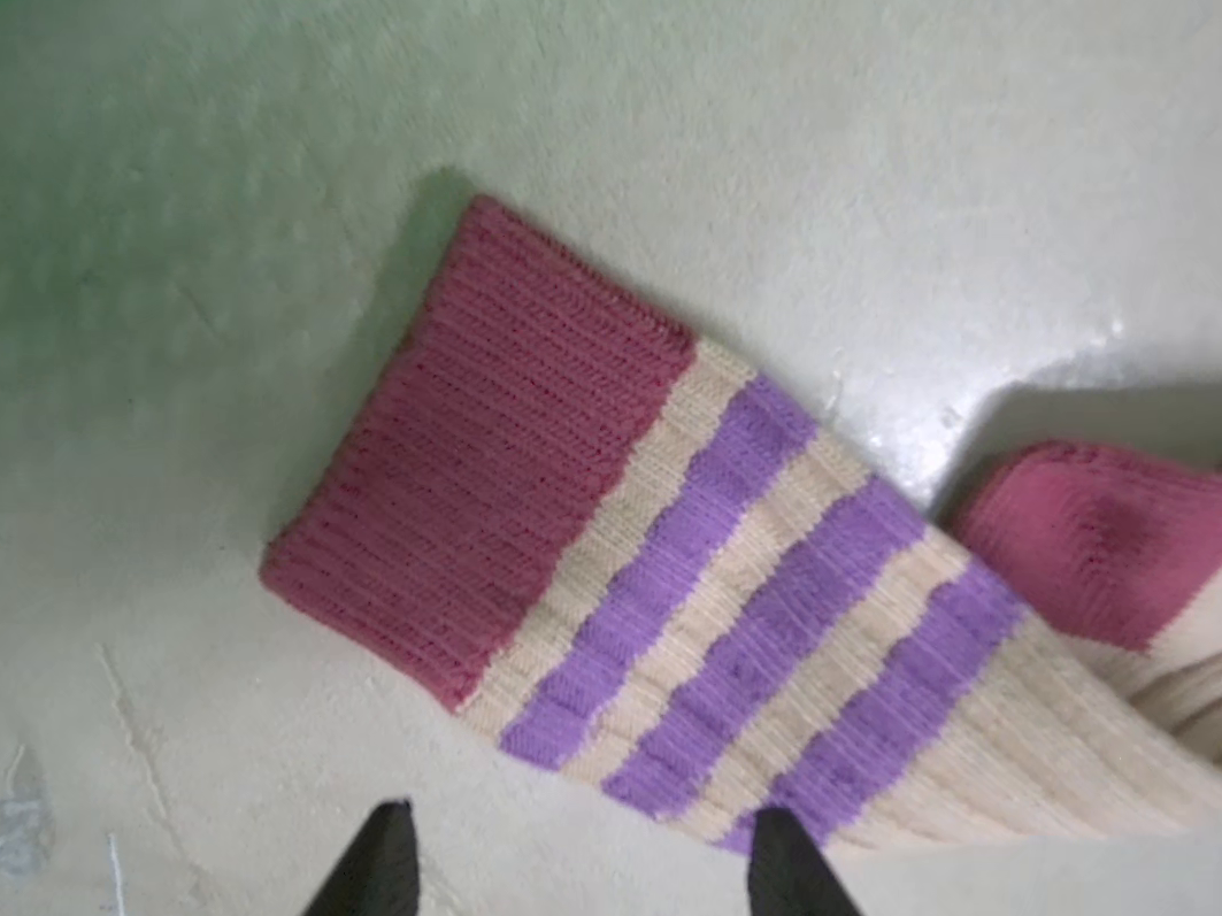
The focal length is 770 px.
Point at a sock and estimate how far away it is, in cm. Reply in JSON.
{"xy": [585, 529], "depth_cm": 13.1}
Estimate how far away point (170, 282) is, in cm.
11.7
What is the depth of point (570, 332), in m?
0.12
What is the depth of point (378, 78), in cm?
11.1
